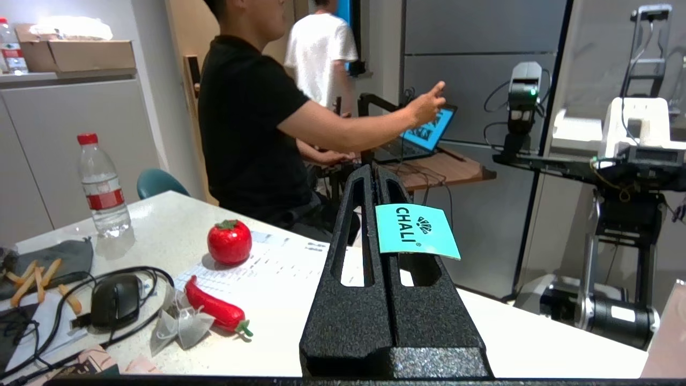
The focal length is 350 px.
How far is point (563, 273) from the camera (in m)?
1.613
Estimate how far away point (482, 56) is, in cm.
141.5
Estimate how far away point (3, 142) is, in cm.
141.0
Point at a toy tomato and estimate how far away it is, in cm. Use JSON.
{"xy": [229, 239], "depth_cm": 58.9}
